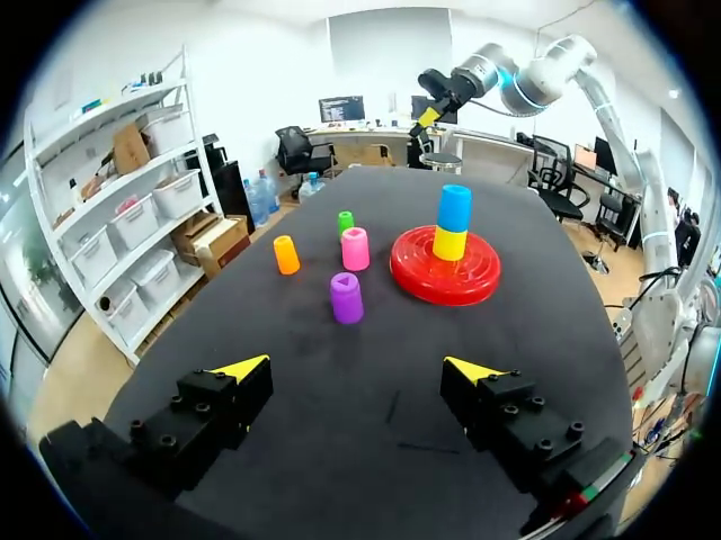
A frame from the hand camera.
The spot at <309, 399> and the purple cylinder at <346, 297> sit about 11.8 cm from each other.
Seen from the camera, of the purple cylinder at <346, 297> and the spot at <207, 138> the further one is the spot at <207, 138>.
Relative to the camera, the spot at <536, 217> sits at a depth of 51.8 cm.
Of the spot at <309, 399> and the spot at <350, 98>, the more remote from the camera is the spot at <350, 98>.
